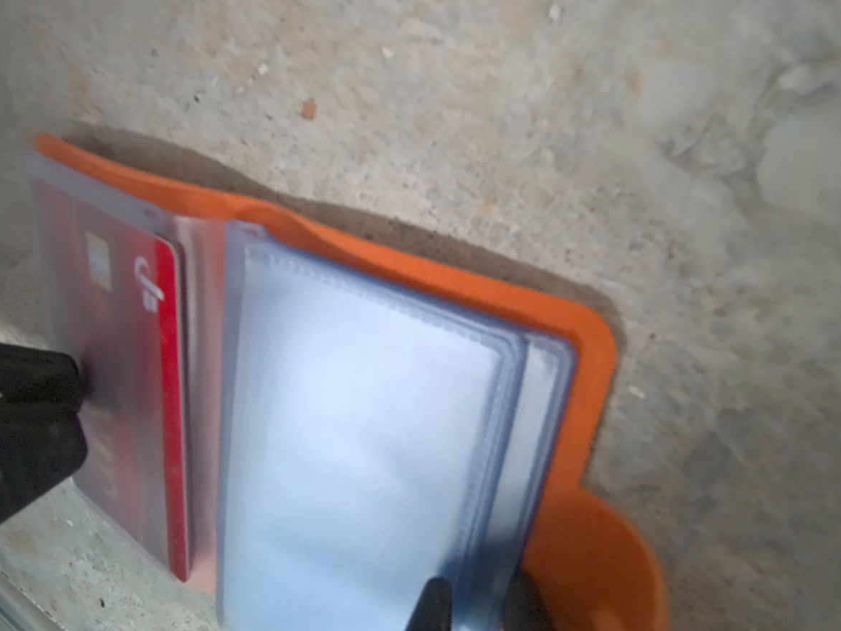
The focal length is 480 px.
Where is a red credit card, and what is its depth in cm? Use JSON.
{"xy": [112, 268], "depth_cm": 10.6}
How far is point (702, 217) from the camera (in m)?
0.068
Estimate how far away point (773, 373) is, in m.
0.069
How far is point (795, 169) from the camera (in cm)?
6.2
